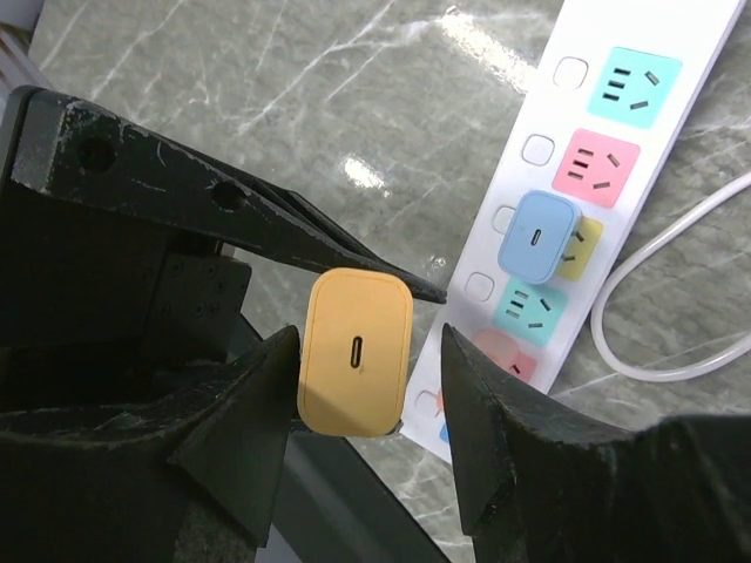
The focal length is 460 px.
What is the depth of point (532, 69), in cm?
27.7
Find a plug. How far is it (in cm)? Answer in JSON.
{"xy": [546, 219], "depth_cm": 21.5}
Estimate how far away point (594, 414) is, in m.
0.281
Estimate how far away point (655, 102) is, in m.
0.225
